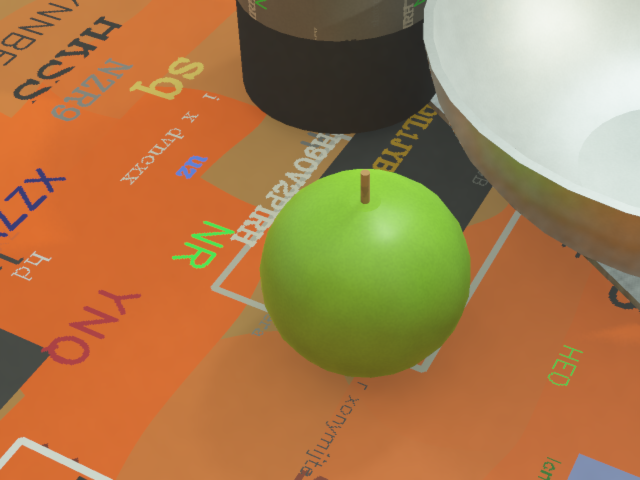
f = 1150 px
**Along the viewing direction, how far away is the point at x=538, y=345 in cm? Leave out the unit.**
34.3

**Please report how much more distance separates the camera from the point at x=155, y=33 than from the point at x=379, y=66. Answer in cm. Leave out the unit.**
7.2

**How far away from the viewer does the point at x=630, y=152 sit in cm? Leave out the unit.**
39.5

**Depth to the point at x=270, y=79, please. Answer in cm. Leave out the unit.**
40.7

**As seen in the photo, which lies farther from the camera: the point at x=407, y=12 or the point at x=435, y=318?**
point at x=407, y=12

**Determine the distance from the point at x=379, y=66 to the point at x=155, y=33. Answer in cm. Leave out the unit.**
11.6

